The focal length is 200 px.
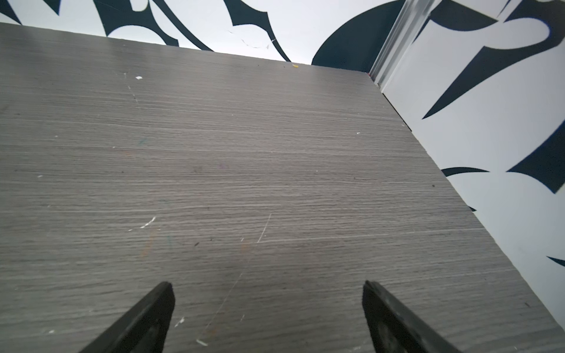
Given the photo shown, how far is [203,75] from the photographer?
305 mm

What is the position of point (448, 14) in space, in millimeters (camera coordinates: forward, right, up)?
(323, 292, 252)

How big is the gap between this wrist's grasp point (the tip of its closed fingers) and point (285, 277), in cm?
6.0

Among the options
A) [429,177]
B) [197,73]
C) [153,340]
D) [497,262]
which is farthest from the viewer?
[197,73]

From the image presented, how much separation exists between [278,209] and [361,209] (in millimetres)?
87

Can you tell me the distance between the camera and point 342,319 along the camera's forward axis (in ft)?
0.457

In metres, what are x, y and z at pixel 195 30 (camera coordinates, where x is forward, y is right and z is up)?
(0.361, -0.136, 0.254)

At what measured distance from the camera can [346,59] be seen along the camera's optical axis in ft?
1.406

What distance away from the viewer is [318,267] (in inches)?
6.23

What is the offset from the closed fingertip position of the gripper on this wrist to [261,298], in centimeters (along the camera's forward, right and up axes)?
(4.5, -0.5, -2.9)

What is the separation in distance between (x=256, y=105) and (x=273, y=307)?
0.232 metres

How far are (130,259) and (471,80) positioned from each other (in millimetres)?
462

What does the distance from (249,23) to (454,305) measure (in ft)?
1.499

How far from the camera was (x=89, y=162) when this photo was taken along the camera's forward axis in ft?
0.596

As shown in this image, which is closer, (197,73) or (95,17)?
(197,73)

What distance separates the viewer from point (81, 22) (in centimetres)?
33.5

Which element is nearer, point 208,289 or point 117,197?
point 208,289

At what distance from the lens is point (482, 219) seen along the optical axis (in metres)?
0.274

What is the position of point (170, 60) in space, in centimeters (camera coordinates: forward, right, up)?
(31.6, -15.9, 17.7)

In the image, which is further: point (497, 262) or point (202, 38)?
point (202, 38)

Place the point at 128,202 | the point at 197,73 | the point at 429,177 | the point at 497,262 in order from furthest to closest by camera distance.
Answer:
the point at 197,73
the point at 429,177
the point at 497,262
the point at 128,202

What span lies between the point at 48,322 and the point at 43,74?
0.284 metres

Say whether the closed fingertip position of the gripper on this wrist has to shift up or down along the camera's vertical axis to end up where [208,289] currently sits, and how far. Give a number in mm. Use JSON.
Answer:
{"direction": "down", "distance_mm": 22}

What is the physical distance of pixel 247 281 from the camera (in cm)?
14.4

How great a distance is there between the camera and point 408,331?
0.213ft

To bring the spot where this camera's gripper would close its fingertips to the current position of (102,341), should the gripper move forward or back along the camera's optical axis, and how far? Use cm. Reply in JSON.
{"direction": "back", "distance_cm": 3.3}

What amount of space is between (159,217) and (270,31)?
1.228ft
